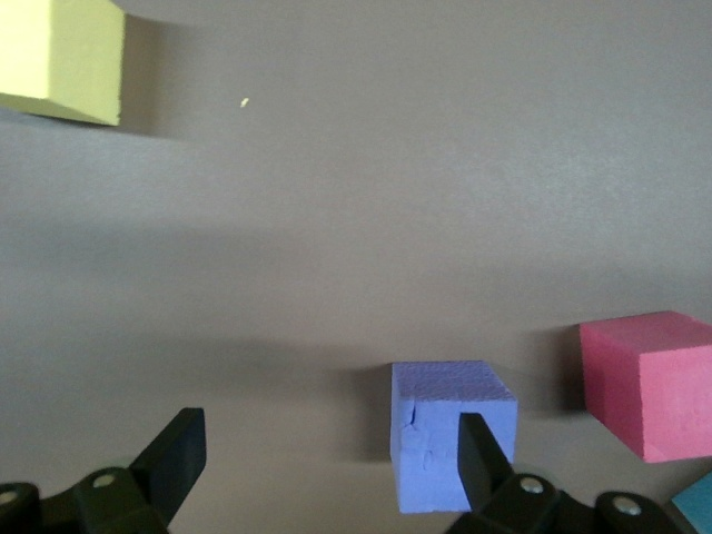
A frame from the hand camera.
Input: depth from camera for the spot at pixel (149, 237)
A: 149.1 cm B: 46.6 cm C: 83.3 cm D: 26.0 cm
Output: D
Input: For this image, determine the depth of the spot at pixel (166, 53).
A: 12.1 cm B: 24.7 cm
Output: B
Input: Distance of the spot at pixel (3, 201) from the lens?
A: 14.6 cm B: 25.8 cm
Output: B
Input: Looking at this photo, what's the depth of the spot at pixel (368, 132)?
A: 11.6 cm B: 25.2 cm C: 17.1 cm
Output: B
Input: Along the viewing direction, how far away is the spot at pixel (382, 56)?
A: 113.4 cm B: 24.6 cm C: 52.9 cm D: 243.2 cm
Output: B
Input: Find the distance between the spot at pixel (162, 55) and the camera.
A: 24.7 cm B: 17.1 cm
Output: A
